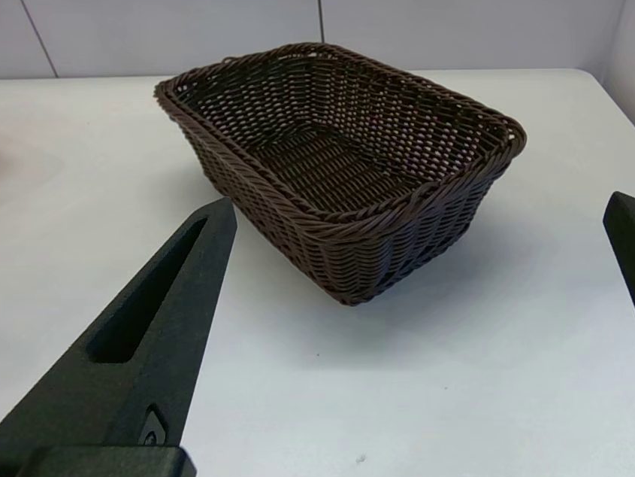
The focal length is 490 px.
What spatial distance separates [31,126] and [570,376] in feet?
2.247

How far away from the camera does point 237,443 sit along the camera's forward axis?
0.286m

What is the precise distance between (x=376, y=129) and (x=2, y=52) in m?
0.597

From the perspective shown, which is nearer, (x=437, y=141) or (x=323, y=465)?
(x=323, y=465)

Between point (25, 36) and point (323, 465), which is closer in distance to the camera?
point (323, 465)

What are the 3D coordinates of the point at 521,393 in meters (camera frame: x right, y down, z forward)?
(0.124, 0.095, 0.283)

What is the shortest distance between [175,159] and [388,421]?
15.42 inches

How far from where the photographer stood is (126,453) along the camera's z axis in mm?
66

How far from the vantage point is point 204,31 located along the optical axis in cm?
67.8

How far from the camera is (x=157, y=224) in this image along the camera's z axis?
0.465 m

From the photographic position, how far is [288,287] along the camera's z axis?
38.0 cm

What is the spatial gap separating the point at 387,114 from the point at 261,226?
162 millimetres

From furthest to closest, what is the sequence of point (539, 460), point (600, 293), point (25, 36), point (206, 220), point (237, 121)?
point (25, 36)
point (237, 121)
point (600, 293)
point (539, 460)
point (206, 220)

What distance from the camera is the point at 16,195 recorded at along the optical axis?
0.533 meters

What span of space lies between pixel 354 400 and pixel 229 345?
0.098 meters

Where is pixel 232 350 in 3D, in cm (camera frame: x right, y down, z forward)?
(-5.6, 7.6, 33.9)

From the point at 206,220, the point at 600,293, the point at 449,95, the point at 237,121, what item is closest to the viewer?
the point at 206,220

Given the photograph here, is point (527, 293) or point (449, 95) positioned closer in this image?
point (527, 293)

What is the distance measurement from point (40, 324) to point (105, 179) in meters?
0.202

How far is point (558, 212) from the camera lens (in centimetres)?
41.0

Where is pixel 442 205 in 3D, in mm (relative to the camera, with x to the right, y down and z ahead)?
(84, -22, 317)

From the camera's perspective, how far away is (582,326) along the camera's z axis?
1.029ft

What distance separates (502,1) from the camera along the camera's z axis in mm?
593
